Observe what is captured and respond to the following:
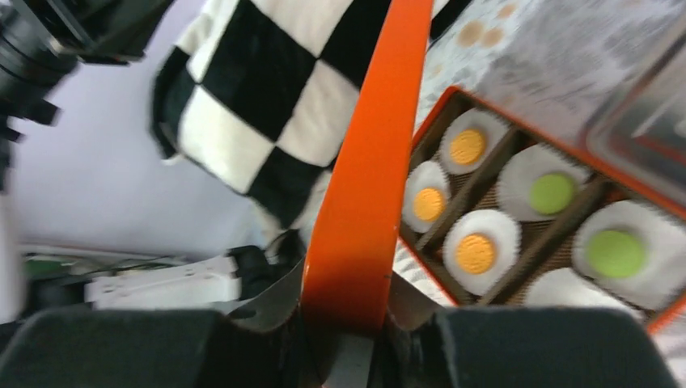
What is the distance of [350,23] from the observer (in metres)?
0.499

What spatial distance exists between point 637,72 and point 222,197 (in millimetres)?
799

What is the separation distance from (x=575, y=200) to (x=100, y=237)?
87.6cm

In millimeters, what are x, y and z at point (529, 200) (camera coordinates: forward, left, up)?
(406, -214, -3)

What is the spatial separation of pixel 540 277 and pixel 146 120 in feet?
2.336

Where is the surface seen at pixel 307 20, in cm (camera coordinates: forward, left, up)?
(48.6, 5.5, 24.8)

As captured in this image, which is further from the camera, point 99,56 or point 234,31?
point 234,31

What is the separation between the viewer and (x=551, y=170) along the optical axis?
39.4 centimetres

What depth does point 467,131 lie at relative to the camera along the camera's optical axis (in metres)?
0.469

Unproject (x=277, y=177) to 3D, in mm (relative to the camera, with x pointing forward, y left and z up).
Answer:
(615, 122, 36)

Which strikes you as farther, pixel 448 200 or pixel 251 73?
pixel 251 73

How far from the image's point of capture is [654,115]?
342mm

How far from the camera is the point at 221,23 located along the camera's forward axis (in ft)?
1.666

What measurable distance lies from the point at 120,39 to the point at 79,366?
0.329 metres

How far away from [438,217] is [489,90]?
18.9 centimetres

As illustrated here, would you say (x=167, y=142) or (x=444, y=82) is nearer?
(x=444, y=82)

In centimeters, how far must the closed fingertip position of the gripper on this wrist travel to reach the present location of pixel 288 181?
49.3

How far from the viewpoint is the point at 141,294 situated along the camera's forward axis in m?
0.475

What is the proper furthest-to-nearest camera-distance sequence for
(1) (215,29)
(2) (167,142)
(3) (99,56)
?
(2) (167,142) → (1) (215,29) → (3) (99,56)

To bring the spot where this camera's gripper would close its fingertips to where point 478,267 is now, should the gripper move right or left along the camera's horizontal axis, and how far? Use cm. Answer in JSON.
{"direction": "right", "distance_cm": 16.0}

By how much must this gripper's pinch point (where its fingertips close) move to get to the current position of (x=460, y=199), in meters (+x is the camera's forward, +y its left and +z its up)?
(0.293, -0.145, 0.017)

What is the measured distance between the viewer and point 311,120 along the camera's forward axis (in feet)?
1.842

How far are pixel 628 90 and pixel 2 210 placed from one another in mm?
650

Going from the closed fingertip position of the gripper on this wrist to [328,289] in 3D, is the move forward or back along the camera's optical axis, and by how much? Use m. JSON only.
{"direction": "back", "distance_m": 0.072}

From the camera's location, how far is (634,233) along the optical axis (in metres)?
0.333

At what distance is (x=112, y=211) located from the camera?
2.445ft

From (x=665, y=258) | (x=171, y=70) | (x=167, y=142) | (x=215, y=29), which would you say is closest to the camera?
(x=665, y=258)
